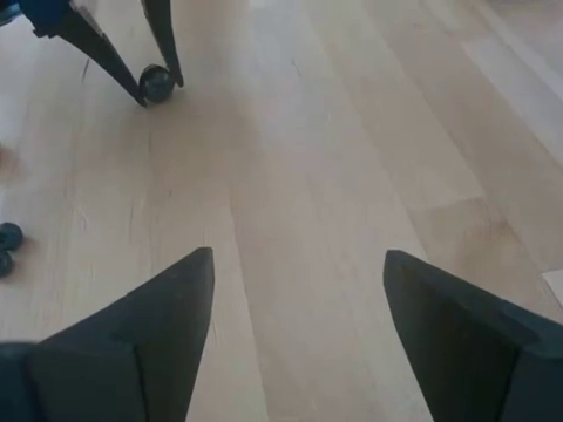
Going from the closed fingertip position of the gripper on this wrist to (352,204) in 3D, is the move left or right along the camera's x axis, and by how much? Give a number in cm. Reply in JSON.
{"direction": "right", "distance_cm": 3.2}

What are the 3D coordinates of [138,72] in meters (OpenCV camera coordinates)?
(-0.113, -0.110, 0.296)

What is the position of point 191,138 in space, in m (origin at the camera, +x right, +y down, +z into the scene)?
(-0.060, -0.048, 0.251)

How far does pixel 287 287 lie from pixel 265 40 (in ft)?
0.70

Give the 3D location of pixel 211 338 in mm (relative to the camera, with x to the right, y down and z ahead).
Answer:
(-33, 59, 175)

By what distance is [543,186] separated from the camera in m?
0.21

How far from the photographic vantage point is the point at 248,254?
0.653 feet

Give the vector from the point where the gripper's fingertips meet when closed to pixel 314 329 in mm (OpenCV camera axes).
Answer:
(9, 36, 65)

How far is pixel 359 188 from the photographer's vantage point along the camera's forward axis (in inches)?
8.60

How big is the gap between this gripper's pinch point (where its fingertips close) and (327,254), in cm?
8.8

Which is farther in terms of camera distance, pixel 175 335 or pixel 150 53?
pixel 150 53

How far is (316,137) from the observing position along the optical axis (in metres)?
0.24

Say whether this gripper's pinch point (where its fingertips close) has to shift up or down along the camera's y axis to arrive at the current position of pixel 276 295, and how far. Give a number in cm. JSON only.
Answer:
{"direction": "down", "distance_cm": 2.3}

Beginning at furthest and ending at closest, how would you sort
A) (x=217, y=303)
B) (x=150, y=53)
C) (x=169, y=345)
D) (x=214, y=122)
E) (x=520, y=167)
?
(x=150, y=53) → (x=214, y=122) → (x=520, y=167) → (x=217, y=303) → (x=169, y=345)

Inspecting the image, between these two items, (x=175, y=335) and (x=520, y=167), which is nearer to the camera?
(x=175, y=335)

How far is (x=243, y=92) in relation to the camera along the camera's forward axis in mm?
274

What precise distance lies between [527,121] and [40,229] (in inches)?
11.89

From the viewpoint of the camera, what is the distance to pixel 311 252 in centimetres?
19.8

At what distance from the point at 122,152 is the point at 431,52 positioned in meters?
0.23

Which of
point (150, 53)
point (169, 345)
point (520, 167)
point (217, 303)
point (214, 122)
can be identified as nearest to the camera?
point (169, 345)

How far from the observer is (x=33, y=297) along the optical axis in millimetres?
192

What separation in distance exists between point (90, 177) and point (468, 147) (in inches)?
9.21

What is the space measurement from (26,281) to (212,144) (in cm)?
13.2

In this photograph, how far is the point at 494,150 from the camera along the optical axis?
0.748 feet

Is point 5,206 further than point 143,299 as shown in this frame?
Yes

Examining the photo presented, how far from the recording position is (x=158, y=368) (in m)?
0.07

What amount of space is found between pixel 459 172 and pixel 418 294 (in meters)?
0.15
